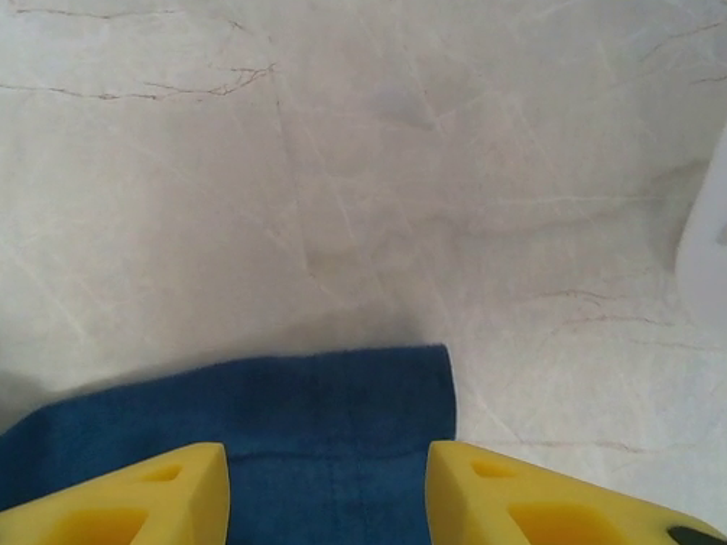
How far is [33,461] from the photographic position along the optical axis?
0.11 metres

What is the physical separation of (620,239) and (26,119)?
0.12 metres

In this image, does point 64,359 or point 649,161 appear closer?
point 64,359

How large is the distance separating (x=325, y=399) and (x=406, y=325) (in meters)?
0.02

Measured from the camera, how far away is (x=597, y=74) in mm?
121

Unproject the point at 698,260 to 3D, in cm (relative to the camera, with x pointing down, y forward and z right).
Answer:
(-0.3, 13.3, 7.5)

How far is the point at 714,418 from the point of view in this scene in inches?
5.81

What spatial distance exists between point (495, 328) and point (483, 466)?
0.159 ft

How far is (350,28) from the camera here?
0.349 feet

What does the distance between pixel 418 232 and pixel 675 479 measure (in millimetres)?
94

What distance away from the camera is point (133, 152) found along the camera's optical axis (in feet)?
0.33

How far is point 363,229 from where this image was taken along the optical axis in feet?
0.38

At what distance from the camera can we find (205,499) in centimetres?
7.9

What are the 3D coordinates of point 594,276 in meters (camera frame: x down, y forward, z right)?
(0.001, 0.131, 0.051)

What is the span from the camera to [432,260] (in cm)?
12.0

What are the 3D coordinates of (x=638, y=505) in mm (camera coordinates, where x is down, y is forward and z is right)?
(28, 72, 33)

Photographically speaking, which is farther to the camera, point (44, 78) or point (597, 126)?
point (597, 126)

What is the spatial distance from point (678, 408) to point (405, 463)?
0.07 meters

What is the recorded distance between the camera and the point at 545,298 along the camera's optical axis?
129 millimetres

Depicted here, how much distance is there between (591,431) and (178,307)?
0.10 m
